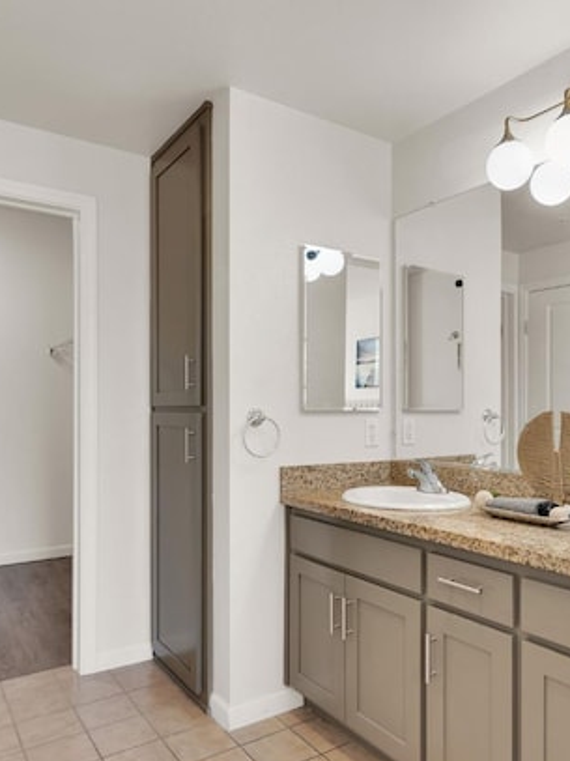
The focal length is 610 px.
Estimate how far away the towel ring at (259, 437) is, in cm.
232.4
